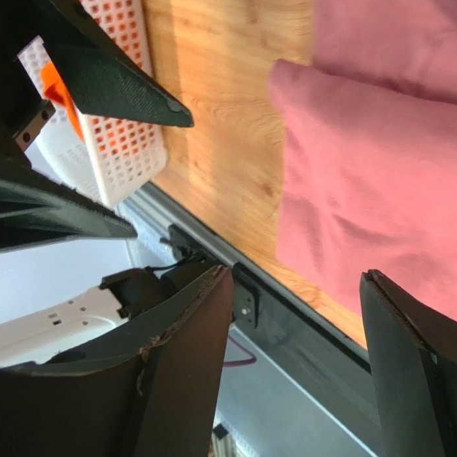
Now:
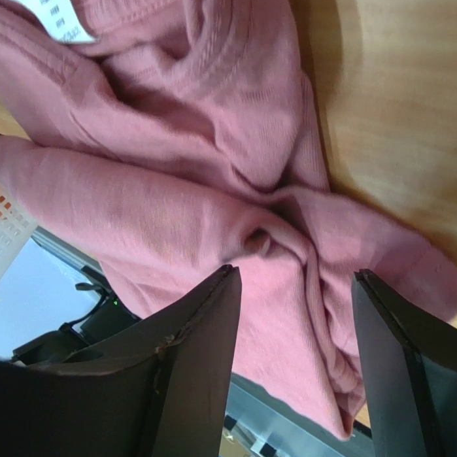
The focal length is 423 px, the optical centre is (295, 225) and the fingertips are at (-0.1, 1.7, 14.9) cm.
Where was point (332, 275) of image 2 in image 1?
out of view
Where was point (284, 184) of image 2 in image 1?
out of view
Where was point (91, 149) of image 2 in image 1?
[392, 83]
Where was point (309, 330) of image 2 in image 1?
out of view
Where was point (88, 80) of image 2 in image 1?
out of view
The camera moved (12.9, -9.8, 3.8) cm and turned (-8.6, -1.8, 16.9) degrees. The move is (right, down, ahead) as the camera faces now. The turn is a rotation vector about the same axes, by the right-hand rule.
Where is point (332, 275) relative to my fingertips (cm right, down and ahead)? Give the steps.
Same point in image 1: out of view, so can't triangulate
Estimated depth: about 16.0 cm
Right of the camera = (x - centre x) * depth / focal length = (332 - 295) * 16.0 / 423 = 1.4 cm
Down from the camera = (y - centre y) * depth / focal length = (275 - 225) * 16.0 / 423 = 1.9 cm
From the fingertips = (right, down, depth) - fingertips = (1.4, 1.9, 16.0) - (-0.1, 1.7, 14.9) = (1.5, 0.2, 1.1) cm
Between the fingers? maybe
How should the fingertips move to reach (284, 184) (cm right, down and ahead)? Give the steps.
Same point in image 1: out of view, so can't triangulate
Estimated depth: about 14.3 cm
Right of the camera = (x - centre x) * depth / focal length = (284 - 295) * 14.3 / 423 = -0.4 cm
Down from the camera = (y - centre y) * depth / focal length = (184 - 225) * 14.3 / 423 = -1.4 cm
From the fingertips = (right, down, depth) - fingertips = (-0.4, -1.4, 14.3) - (-0.1, 1.7, 14.9) = (-0.3, -3.1, -0.6) cm
Between the fingers? no
